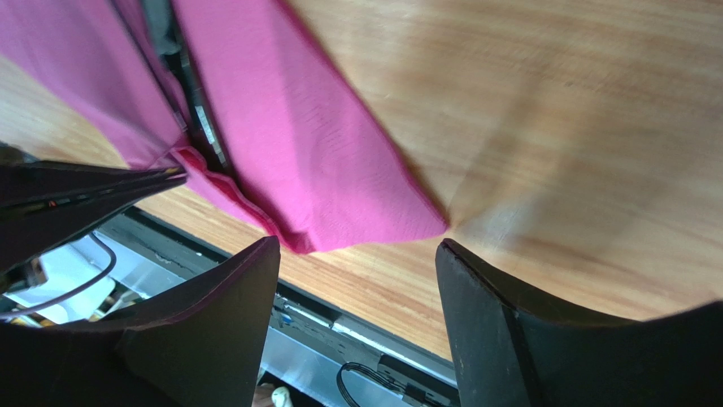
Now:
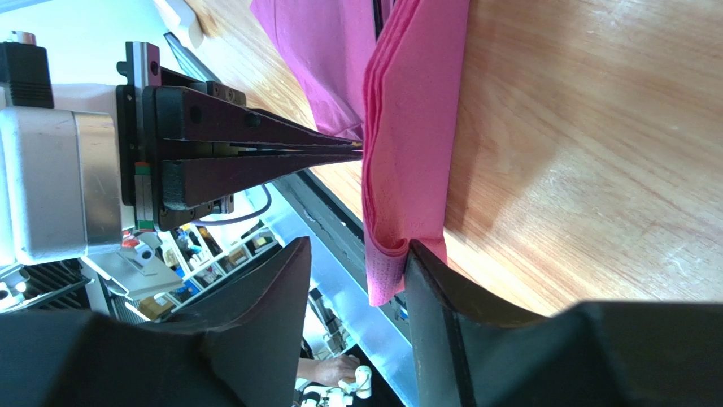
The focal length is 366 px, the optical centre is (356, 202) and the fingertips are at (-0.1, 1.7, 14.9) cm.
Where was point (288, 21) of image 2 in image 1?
[50, 58]
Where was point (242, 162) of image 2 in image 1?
[30, 223]
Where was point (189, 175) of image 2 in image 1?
out of view
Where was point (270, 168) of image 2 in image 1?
[73, 220]
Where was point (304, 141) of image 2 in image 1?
[106, 181]
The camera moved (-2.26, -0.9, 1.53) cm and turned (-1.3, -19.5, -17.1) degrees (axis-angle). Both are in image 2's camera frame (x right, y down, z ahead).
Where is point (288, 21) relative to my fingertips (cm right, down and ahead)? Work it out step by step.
Same point in image 1: (50, 58)
Lens distortion: small, but there's too little parallax to triangulate reliably
Depth by eye ≈ 22.3 cm
Right of the camera = (x - centre x) · depth / focal length = (288 - 356) · 22.3 / 366 = -4.1 cm
Down from the camera = (y - centre y) · depth / focal length = (21 - 202) · 22.3 / 366 = -11.0 cm
Offset = (right, down, depth) - fingertips = (-4.1, -11.0, 22.3) - (-0.1, 1.7, 14.9) = (-4.0, -12.7, 7.4) cm
Between the fingers? no
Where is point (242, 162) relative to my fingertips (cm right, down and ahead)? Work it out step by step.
Same point in image 1: (30, 223)
Lens distortion: small, but there's too little parallax to triangulate reliably
Depth by eye ≈ 18.0 cm
Right of the camera = (x - centre x) · depth / focal length = (242 - 356) · 18.0 / 366 = -5.6 cm
Down from the camera = (y - centre y) · depth / focal length = (162 - 202) · 18.0 / 366 = -2.0 cm
Offset = (right, down, depth) - fingertips = (-5.6, -2.0, 18.0) - (-0.1, 1.7, 14.9) = (-5.5, -3.7, 3.1) cm
Between the fingers? no
